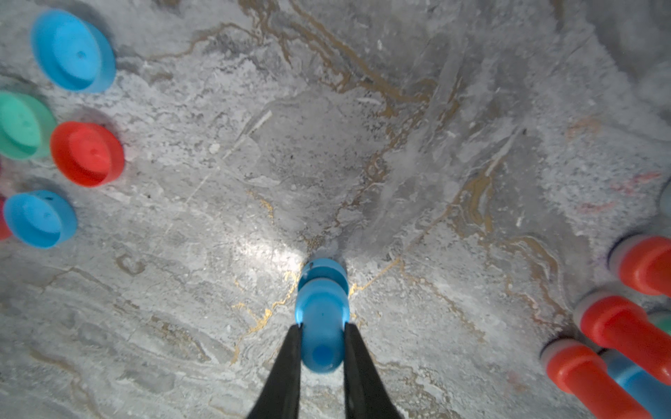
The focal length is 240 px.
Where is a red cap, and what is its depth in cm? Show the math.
Position in the image: (87, 152)
Opposite edges: (87, 123), (87, 186)
Apparent size = 186 - 123 = 63 px
Real size ≈ 2.7 cm
Depth = focal length * real size / apparent size = 240 * 2.7 / 63 = 10.3 cm
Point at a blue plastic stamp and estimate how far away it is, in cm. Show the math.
Position in the image: (322, 304)
Opposite edges: (322, 258), (322, 373)
Apparent size = 373 - 258 = 115 px
Real size ≈ 4.7 cm
Depth = focal length * real size / apparent size = 240 * 4.7 / 115 = 9.8 cm
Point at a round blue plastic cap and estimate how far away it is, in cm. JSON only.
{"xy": [73, 53], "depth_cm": 9.5}
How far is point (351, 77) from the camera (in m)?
0.099
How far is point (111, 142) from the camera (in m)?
0.102
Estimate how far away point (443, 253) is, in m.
0.121
